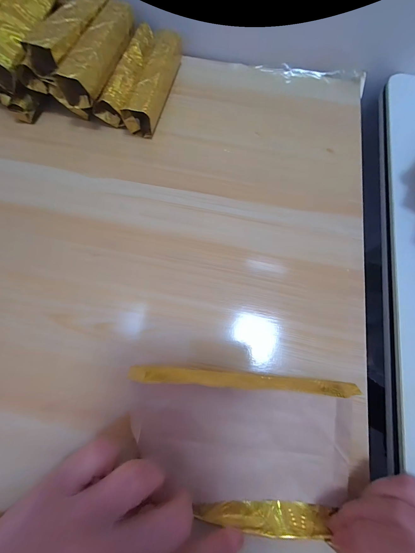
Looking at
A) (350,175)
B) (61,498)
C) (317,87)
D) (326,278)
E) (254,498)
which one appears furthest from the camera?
(317,87)

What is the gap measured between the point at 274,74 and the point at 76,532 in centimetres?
44.1

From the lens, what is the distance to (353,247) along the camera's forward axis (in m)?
0.21

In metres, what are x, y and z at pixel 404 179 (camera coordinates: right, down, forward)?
(0.195, -0.096, 0.219)

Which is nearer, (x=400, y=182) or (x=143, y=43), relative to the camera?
(x=400, y=182)

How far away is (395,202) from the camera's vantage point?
21.1 centimetres

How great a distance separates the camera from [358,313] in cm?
18.8

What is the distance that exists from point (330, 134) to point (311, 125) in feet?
0.08

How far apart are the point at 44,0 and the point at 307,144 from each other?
1.023 feet

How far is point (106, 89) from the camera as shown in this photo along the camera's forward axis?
0.23 m

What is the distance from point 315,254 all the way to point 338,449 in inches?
5.91

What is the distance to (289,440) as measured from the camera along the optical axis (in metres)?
0.15

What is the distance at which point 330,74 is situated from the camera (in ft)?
0.90

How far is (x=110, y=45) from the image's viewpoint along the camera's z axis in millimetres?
224

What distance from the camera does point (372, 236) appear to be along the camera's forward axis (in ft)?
0.74

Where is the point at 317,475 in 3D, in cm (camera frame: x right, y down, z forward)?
(7.4, 13.4, 14.9)

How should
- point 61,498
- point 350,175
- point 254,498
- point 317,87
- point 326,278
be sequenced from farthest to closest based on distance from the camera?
point 317,87 > point 350,175 > point 326,278 > point 254,498 > point 61,498

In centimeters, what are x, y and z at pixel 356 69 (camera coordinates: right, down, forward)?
(18.4, -25.6, 27.3)

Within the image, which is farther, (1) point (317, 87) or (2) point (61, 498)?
(1) point (317, 87)

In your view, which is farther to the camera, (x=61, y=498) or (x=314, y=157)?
(x=314, y=157)

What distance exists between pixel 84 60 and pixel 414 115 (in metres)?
0.35

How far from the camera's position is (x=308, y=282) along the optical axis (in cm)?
20.2

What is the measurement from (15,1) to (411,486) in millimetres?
488
